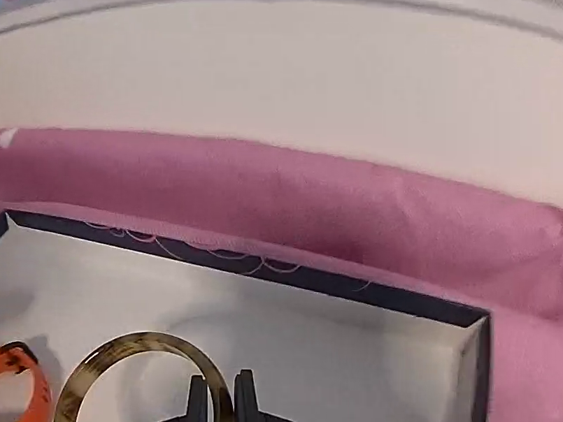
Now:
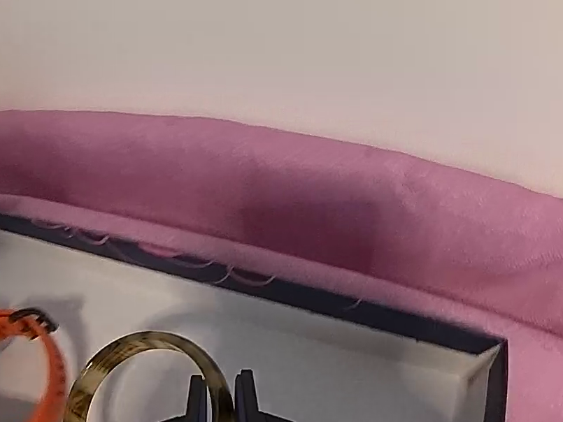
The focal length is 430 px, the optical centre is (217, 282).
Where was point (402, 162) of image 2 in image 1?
[401, 176]
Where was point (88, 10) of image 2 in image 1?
[133, 41]
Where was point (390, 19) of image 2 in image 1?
[390, 57]
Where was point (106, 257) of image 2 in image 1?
[153, 254]
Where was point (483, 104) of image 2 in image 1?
[468, 126]
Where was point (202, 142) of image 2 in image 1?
[232, 159]
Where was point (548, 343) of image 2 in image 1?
[530, 323]
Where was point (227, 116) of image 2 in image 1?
[253, 138]
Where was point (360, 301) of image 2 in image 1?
[368, 284]
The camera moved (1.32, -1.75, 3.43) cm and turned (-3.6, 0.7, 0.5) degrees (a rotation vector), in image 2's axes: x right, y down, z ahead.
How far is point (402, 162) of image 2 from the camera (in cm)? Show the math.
In image 1: (401, 176)
Lens distortion: too large to triangulate
Estimated depth ~ 17.6 cm
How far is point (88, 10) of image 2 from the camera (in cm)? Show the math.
In image 1: (133, 41)
Lens distortion: too large to triangulate
Estimated depth ~ 19.5 cm
